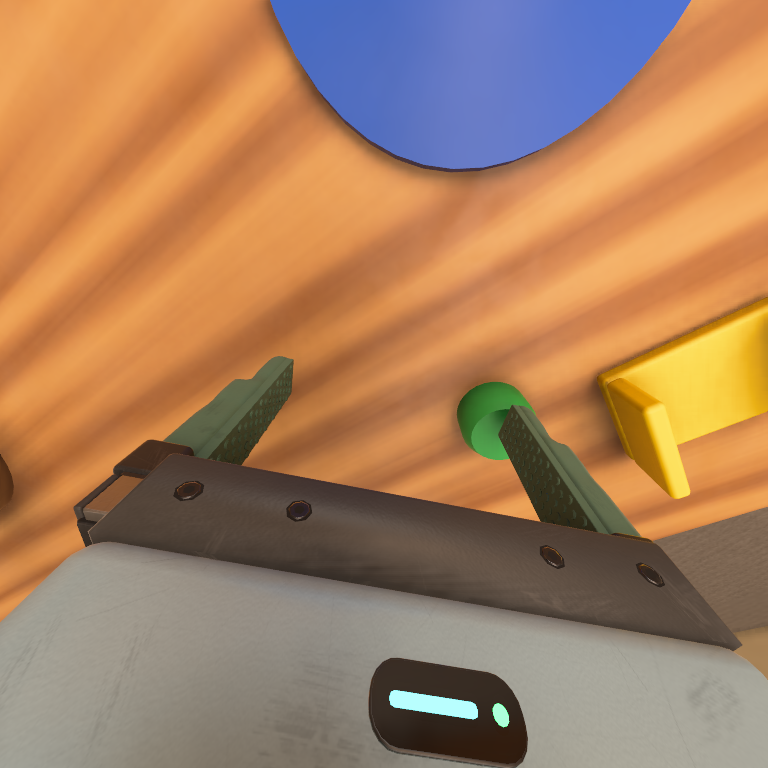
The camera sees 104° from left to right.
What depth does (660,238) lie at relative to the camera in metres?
0.146

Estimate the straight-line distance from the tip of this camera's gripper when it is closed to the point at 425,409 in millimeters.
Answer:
48

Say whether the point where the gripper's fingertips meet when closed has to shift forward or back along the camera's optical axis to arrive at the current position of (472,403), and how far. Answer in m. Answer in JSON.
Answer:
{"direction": "forward", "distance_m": 0.024}

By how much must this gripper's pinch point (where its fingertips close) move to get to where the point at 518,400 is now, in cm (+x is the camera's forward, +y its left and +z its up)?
(1.5, -6.7, -0.2)

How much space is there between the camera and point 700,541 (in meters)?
1.284

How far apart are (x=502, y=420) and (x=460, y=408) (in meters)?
0.028

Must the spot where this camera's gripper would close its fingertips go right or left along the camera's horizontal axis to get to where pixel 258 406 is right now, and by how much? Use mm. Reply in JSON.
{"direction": "left", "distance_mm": 55}

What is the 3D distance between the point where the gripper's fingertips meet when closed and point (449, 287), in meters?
0.066

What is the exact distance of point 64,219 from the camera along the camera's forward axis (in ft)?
0.508

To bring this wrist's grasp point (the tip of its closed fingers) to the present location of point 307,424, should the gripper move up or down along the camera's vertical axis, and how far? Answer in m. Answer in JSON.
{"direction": "down", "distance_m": 0.021}

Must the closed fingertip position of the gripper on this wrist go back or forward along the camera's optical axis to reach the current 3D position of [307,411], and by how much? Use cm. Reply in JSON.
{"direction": "forward", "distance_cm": 4.9}

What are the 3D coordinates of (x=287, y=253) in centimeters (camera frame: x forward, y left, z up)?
(15.7, 5.1, 6.9)

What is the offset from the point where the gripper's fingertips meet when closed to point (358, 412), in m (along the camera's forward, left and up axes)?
(0.047, 0.026, -0.012)

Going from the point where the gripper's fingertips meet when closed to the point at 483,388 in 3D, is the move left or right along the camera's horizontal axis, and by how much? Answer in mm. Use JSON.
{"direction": "right", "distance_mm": 52}

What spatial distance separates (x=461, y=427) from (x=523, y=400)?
1.51 inches

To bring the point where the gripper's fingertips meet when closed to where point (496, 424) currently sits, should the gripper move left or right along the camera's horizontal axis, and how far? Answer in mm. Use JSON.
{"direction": "right", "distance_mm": 55}

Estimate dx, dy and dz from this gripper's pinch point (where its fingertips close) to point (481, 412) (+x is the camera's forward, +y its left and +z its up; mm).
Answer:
(15, -47, -9)

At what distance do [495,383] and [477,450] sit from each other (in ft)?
0.139

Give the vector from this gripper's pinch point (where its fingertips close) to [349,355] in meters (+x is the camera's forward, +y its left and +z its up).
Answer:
(0.029, 0.030, 0.025)

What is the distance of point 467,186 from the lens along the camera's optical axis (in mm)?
140
